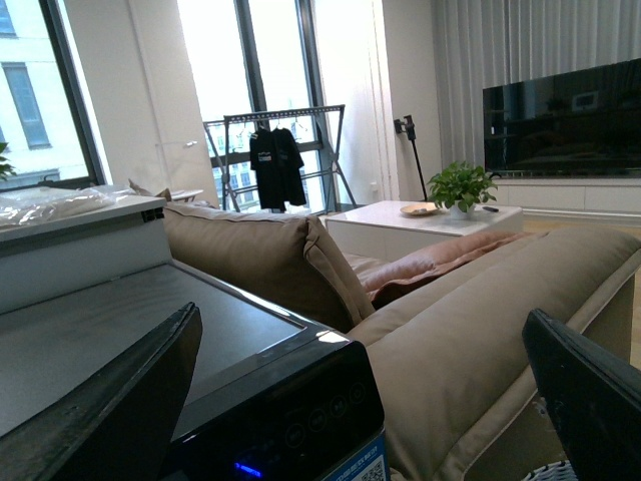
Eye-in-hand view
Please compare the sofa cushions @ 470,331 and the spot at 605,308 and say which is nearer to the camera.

sofa cushions @ 470,331

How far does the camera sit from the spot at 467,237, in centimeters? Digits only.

114.8

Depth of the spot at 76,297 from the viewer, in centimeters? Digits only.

60.7

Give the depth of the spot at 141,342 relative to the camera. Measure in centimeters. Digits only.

8.2

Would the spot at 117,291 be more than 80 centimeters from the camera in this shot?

no

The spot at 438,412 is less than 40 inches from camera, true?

yes

